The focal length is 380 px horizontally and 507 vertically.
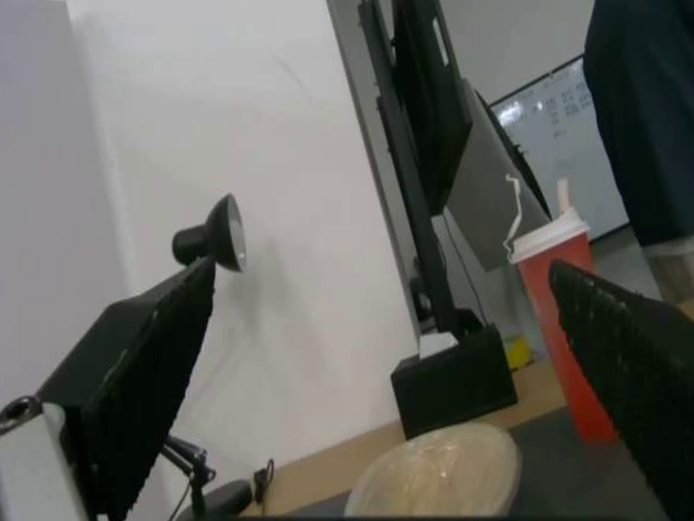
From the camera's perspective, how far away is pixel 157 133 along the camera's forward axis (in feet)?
3.282

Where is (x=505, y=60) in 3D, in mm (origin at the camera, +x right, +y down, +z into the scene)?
(1117, -1057, 2718)

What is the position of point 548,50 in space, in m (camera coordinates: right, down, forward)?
(1.396, -1.091, 2.667)

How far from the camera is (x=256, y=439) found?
0.930 m

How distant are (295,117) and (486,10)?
240.5 centimetres

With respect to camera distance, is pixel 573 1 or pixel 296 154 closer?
pixel 296 154

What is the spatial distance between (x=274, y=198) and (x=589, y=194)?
2.481 metres

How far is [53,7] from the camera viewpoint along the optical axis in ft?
3.318

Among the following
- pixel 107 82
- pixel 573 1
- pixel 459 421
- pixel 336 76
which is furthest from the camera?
pixel 573 1

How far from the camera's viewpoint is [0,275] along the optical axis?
2.544 ft

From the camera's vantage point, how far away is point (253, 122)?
3.083 feet

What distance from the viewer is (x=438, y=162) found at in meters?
0.904

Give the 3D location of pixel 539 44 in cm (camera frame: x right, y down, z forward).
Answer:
(133.7, -112.9, 267.8)

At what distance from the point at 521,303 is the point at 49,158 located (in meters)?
2.656

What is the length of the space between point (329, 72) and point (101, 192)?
66.0 centimetres

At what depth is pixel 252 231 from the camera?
93.9 cm

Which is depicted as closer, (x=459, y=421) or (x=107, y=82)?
(x=459, y=421)

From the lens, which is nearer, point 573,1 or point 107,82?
point 107,82

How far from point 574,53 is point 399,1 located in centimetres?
234.7

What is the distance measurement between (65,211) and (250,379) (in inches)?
21.60

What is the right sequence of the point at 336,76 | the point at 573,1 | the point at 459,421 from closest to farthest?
the point at 459,421 < the point at 336,76 < the point at 573,1

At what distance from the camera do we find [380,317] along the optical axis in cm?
87.3

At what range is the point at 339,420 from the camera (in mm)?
888
